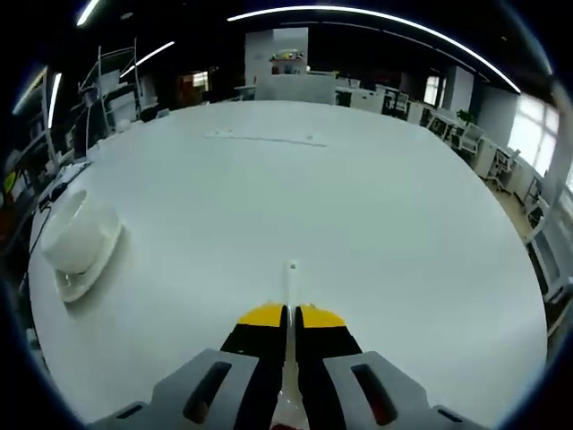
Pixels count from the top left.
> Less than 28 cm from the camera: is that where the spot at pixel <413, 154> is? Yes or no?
No
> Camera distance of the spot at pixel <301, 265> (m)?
Roughly 0.150 m
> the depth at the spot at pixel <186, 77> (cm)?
Roughly 344.0 cm
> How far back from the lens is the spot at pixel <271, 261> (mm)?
Roughly 153 mm
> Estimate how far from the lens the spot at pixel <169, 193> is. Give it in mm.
Roughly 227 mm
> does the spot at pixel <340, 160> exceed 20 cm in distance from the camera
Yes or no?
Yes
